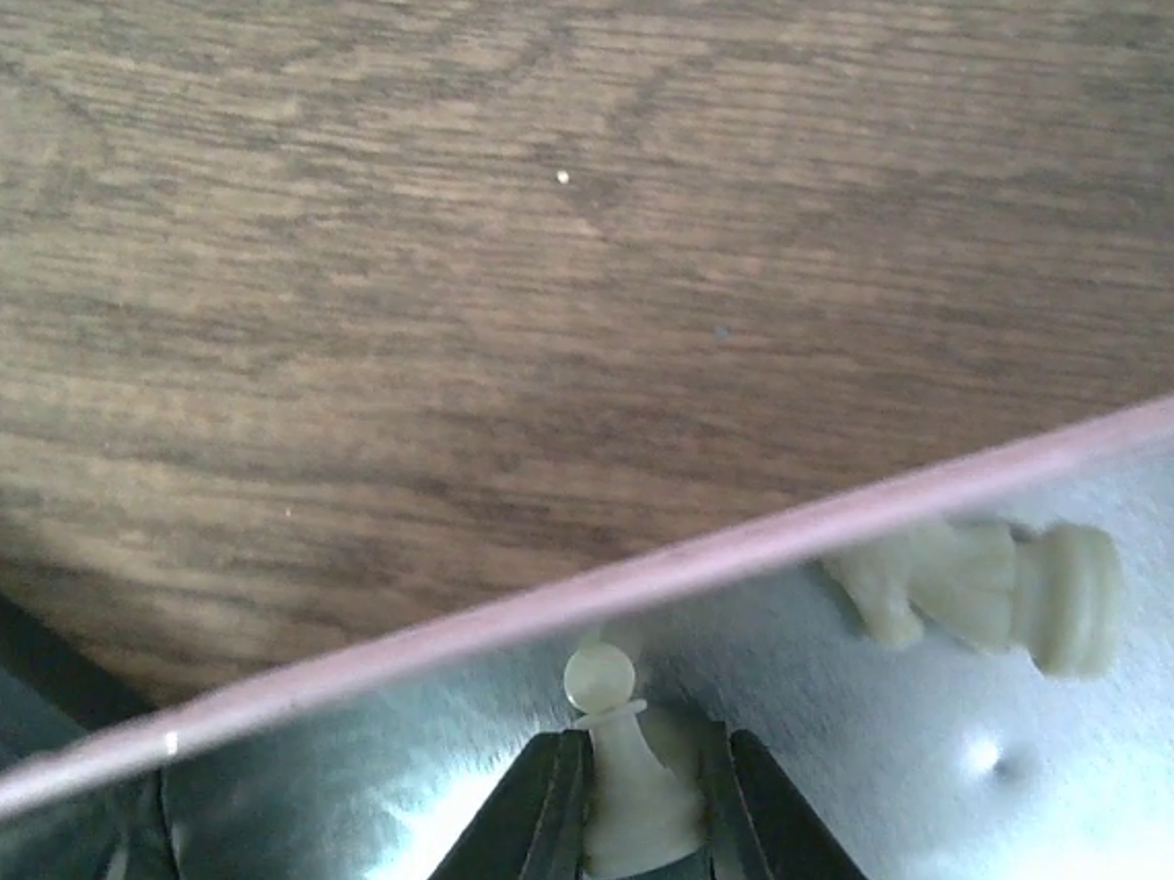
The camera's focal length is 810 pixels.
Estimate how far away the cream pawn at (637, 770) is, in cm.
8.9
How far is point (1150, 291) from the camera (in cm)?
10.6
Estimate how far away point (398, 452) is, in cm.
10.9
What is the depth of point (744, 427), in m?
0.107
